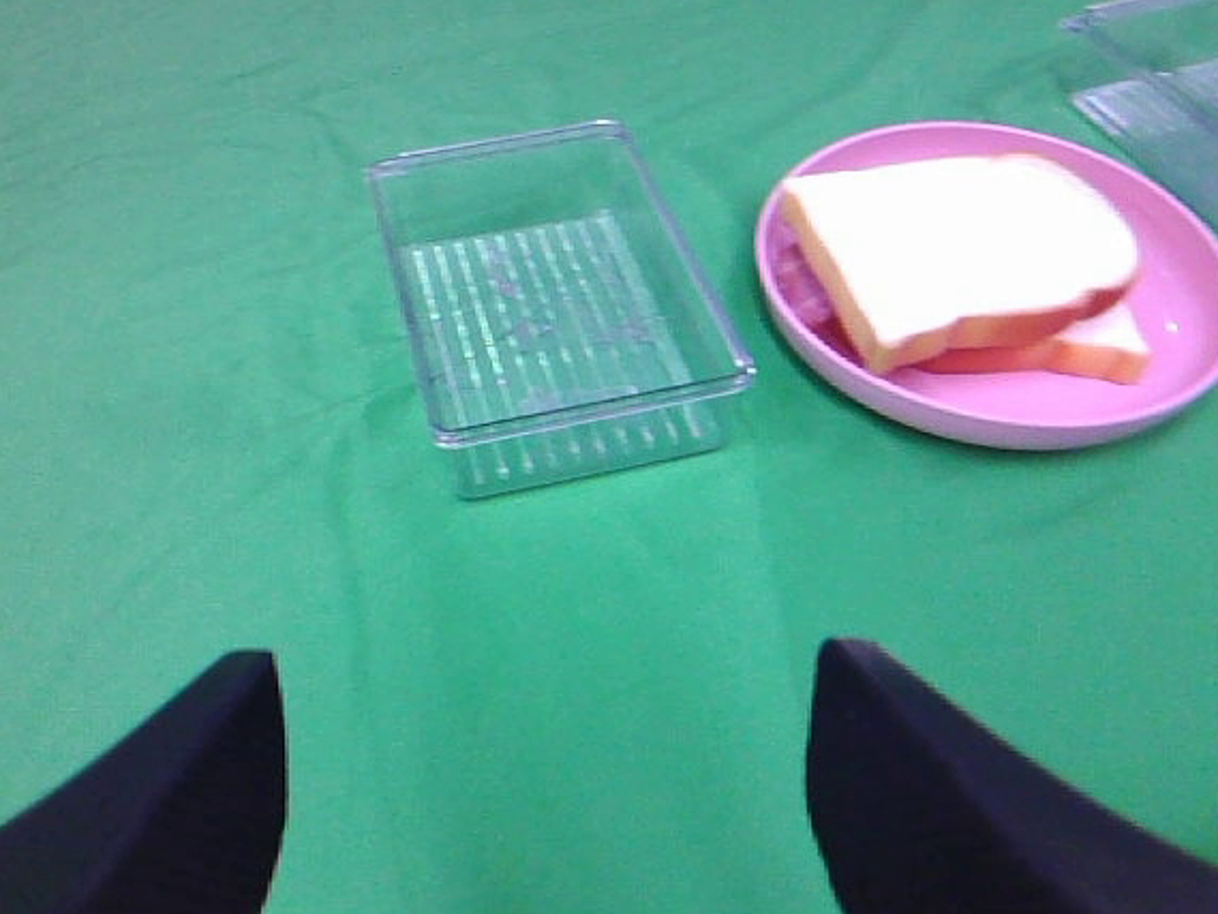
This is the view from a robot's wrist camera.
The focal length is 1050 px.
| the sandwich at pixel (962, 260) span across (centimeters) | 13.8 |
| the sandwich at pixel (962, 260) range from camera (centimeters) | 46.1 |
